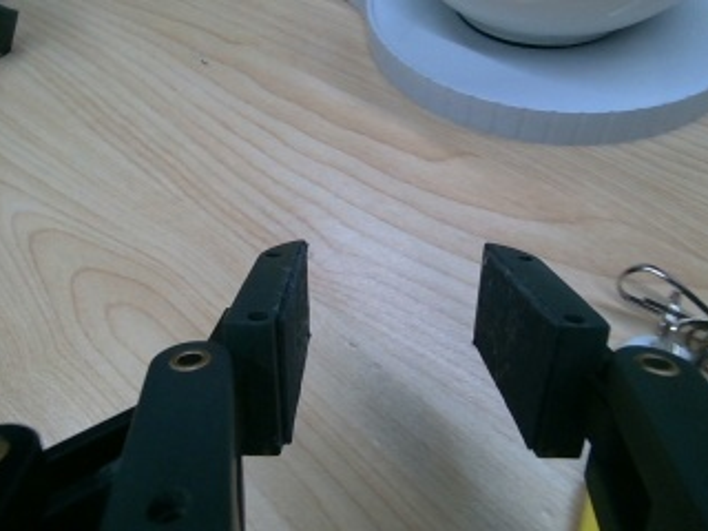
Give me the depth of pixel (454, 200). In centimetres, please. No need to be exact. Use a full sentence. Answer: Looking through the camera, pixel (454, 200) is about 17 cm away.
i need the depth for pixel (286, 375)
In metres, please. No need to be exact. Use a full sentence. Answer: The range from the camera to pixel (286, 375) is 0.08 m.
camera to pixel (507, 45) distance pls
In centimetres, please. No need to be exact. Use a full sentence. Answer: The estimated depth of pixel (507, 45) from the camera is 20 cm.
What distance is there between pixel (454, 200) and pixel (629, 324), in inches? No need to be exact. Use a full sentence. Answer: The segment joining pixel (454, 200) and pixel (629, 324) has a length of 3 in.
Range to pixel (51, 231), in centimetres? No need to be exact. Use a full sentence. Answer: In this image, the depth of pixel (51, 231) is roughly 18 cm.
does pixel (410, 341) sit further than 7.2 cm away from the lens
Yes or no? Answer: yes
